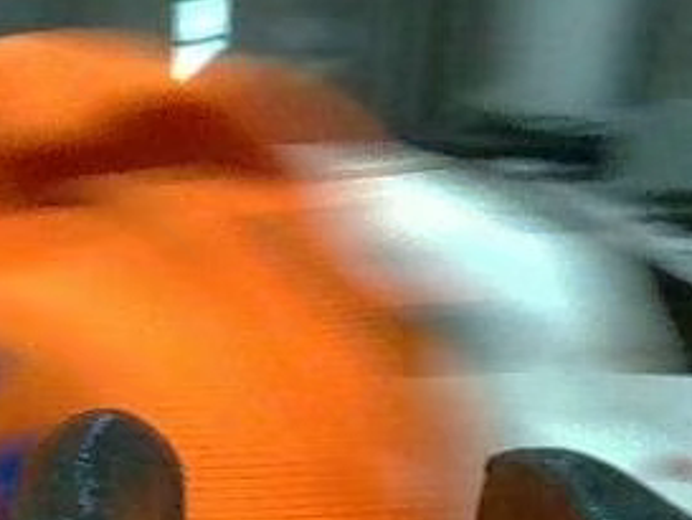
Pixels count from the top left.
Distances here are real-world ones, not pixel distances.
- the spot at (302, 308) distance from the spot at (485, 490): 6.1 cm
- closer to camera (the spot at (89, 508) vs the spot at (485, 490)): the spot at (89, 508)
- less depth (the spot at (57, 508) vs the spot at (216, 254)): the spot at (57, 508)
